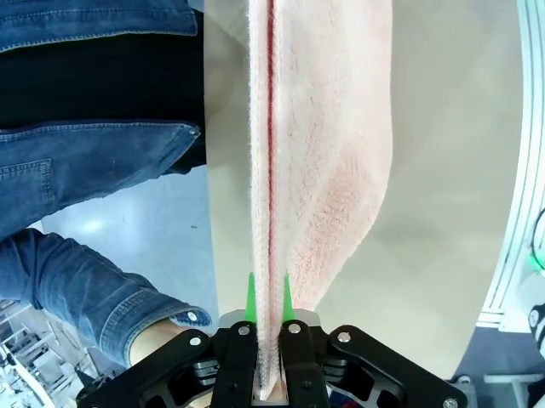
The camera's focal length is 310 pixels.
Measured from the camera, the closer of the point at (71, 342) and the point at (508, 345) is the point at (508, 345).
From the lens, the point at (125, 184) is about 483 millimetres away.
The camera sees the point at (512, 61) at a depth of 358 millimetres.
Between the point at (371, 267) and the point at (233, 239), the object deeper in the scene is the point at (233, 239).
